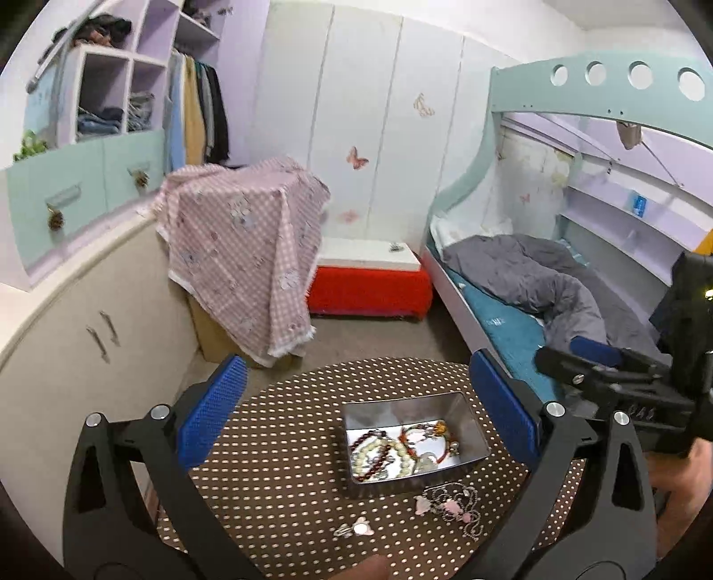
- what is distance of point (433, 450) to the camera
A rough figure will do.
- 11 inches
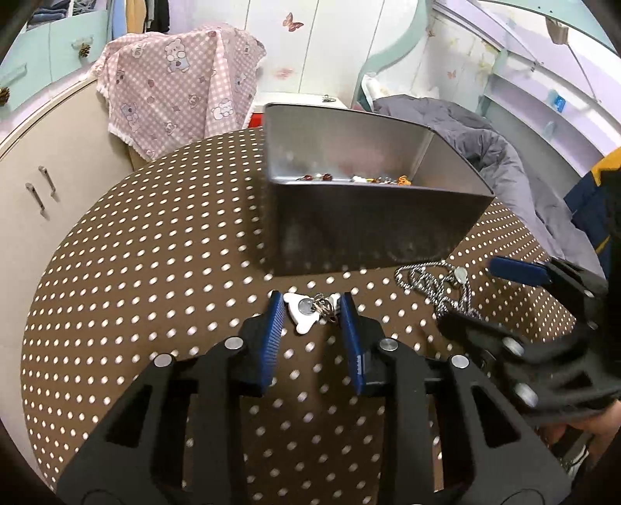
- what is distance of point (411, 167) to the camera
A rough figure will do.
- 8 inches
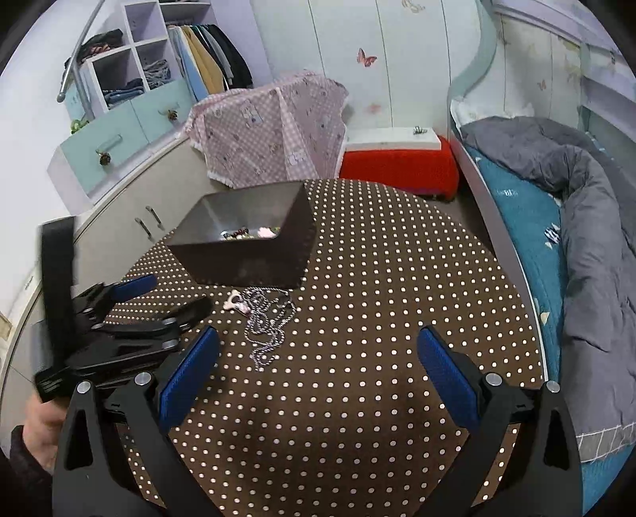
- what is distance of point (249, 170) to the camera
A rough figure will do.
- 41 inches
